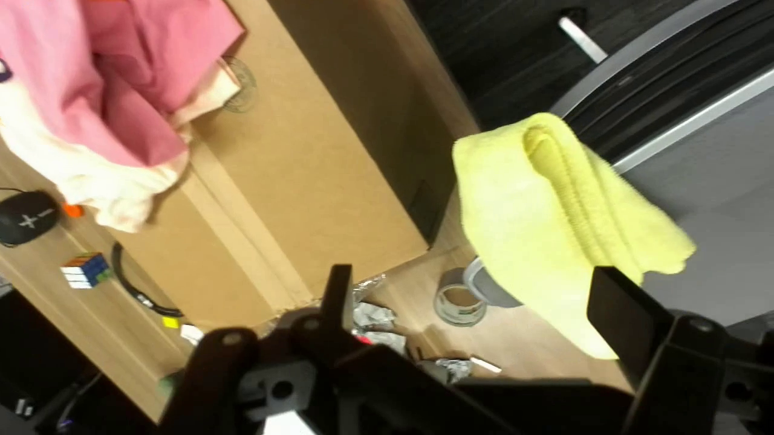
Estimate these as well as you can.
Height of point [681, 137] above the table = 34.2 centimetres
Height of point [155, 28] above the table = 29.7 centimetres
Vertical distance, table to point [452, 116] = 0.0 centimetres
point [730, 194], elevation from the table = 33.0 centimetres
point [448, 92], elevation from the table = 0.0 centimetres
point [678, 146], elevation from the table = 34.1 centimetres
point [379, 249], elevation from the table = 26.8 centimetres
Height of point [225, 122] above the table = 26.8 centimetres
